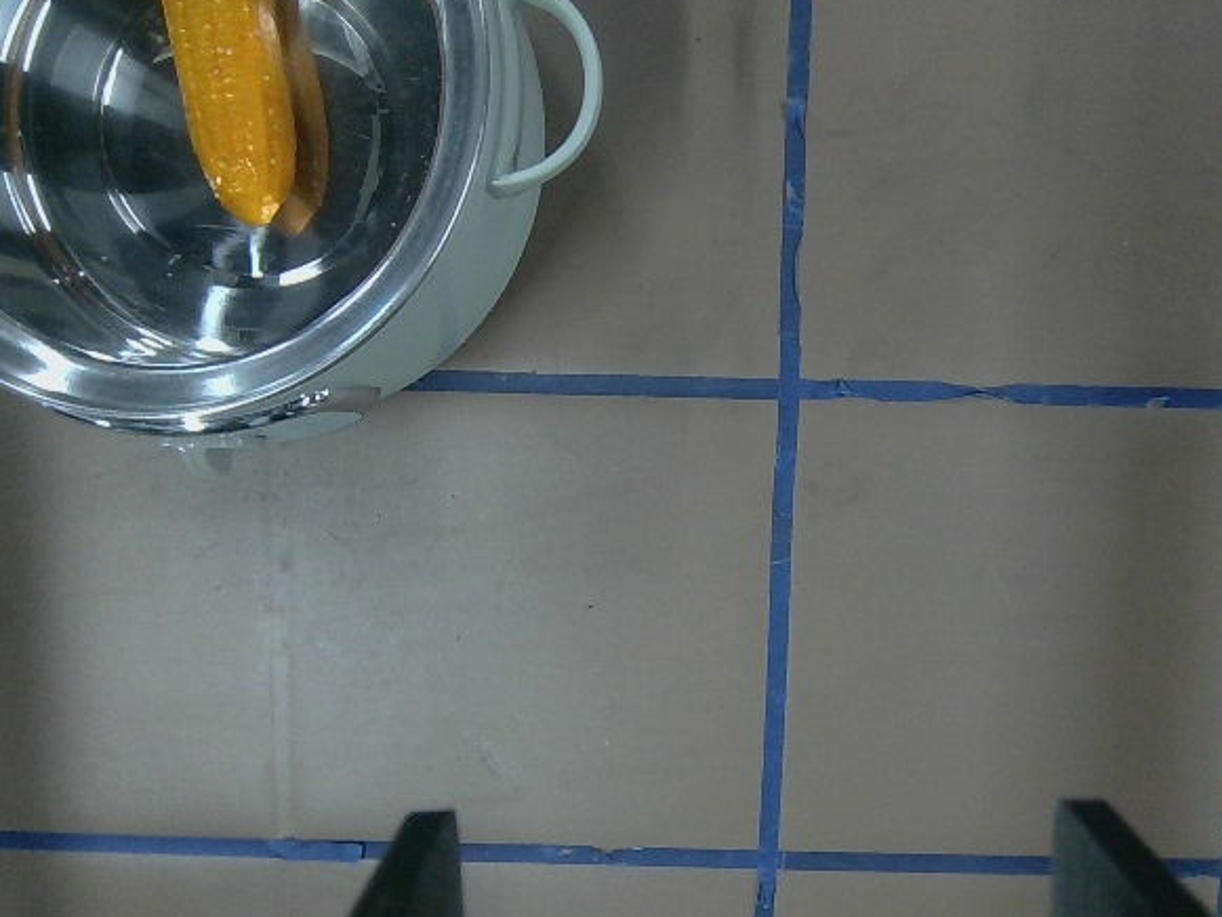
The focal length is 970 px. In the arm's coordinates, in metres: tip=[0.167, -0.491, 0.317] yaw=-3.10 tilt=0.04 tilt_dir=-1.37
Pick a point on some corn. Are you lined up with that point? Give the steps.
Corn: pixel (217, 11)
Where the gripper would land: (709, 562)
Gap right in the picture ≈ -0.185 m
Gap up in the picture ≈ 0.225 m
Picture right, in the arm's axes = (cos(yaw), sin(yaw)) = (cos(-3.10), sin(-3.10)) = (-0.999, -0.042)
Picture up, in the arm's axes = (-sin(yaw), cos(yaw)) = (0.042, -0.999)
Move = gap right × picture right + gap up × picture up = -0.185 × (-0.999, -0.042) + 0.225 × (0.042, -0.999) = (0.194, -0.217) m
Target = tip + move = (0.167, -0.491) + (0.194, -0.217) = (0.361, -0.708) m
Distance to move = √(0.194² + (-0.217)²) = 0.291 m
Lined up (within 0.02 m)? 0.291 ≥ 0.02, so no
